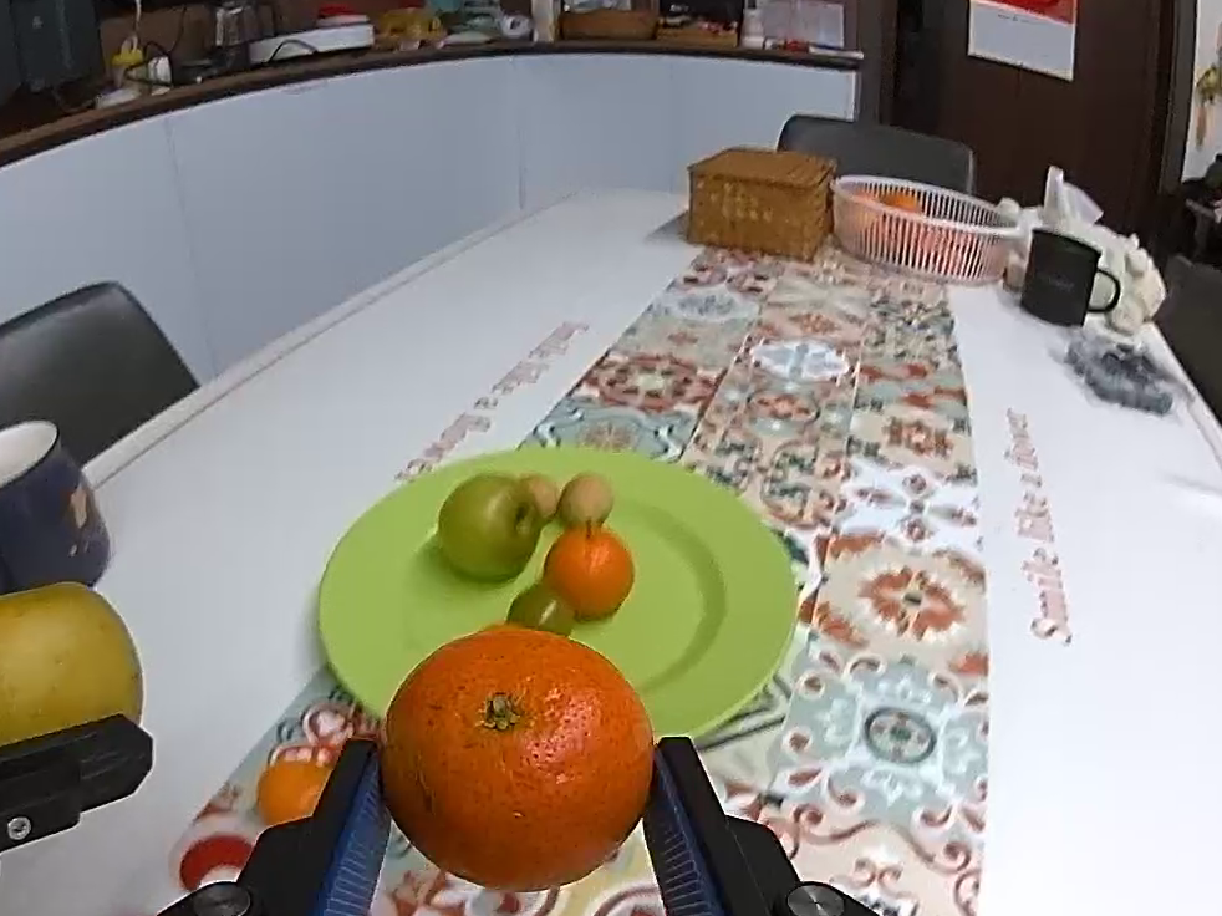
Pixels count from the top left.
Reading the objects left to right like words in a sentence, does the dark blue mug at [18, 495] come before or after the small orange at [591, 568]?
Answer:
before
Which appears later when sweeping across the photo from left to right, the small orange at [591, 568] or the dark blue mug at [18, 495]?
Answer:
the small orange
